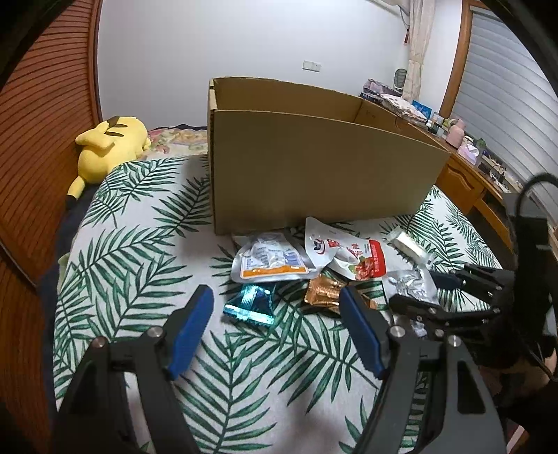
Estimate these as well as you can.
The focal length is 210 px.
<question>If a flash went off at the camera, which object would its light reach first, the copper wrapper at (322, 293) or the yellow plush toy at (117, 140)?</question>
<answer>The copper wrapper.</answer>
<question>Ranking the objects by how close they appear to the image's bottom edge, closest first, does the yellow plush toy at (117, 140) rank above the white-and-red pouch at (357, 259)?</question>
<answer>No.</answer>
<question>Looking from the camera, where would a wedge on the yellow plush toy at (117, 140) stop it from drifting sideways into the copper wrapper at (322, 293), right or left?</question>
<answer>Right.</answer>
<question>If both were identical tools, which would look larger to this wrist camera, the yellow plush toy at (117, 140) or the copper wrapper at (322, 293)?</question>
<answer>The copper wrapper.</answer>
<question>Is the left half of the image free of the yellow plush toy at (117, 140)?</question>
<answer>No.</answer>
